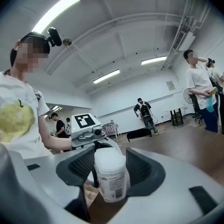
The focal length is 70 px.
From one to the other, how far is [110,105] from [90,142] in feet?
12.158

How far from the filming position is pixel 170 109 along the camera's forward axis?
2.132m

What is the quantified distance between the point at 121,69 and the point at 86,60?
5.349 ft

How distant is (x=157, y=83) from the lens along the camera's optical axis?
301.2cm

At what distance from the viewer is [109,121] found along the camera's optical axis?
3921mm

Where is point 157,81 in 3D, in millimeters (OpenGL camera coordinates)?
(2428, 1648, -3004)

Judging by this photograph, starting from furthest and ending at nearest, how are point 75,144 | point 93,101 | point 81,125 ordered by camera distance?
point 93,101, point 81,125, point 75,144

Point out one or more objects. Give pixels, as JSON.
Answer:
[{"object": "lid", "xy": [110, 157]}]

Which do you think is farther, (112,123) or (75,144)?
(112,123)

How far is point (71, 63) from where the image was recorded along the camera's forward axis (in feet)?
6.129

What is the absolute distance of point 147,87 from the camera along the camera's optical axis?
3.193 m

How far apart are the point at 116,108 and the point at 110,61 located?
2.343 m

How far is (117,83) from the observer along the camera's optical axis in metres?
3.661

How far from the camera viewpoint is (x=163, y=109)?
297.5 cm

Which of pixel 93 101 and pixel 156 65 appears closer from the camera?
pixel 156 65

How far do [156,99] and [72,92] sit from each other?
13.788ft

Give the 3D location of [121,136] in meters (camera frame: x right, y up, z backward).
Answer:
(0.477, -1.309, -3.361)

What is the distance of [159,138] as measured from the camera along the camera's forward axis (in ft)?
1.838
